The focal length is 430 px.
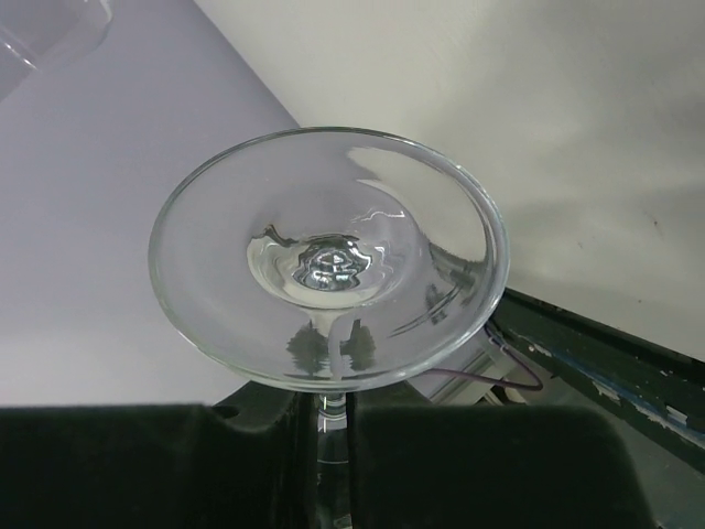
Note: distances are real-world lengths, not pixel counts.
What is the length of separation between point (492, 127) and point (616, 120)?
2.88 inches

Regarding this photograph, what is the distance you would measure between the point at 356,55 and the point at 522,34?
16.8 centimetres

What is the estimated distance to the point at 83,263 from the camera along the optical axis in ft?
2.85

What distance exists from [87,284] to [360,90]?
2.603 feet

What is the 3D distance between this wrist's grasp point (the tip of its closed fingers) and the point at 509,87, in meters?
0.11

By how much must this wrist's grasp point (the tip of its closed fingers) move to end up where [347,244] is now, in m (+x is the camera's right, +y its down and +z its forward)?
(0.003, -0.028, 0.012)

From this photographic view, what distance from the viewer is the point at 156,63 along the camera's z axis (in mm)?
833

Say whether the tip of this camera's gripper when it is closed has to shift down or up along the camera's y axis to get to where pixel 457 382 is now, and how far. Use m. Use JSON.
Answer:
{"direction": "down", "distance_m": 0.241}

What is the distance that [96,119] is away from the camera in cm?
83.7

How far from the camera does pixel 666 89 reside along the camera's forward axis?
0.11 meters

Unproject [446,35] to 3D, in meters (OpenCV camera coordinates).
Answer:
(0.038, -0.096, 0.178)

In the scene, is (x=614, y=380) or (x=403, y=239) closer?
(x=403, y=239)

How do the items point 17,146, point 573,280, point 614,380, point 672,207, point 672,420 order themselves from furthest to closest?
point 17,146
point 614,380
point 672,420
point 573,280
point 672,207

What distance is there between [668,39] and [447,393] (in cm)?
92.1

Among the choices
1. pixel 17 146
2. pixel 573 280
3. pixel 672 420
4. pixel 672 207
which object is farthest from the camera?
pixel 17 146

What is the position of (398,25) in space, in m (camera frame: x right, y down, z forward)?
(0.021, -0.116, 0.207)

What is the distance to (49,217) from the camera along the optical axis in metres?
0.85

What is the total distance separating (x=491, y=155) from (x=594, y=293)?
9.9cm

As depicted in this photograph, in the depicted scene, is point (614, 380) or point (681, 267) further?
point (614, 380)

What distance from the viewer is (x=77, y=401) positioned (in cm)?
90.5

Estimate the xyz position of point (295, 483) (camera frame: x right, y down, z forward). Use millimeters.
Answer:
(-11, 40, 79)

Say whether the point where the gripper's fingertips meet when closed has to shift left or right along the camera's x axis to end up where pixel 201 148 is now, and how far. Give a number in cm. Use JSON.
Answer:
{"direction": "left", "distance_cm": 30.3}

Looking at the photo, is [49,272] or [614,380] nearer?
[614,380]

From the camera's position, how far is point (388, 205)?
0.16 meters

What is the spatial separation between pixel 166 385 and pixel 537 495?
1.01 metres

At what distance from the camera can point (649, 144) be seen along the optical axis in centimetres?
12.9

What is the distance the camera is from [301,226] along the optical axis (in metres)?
0.16
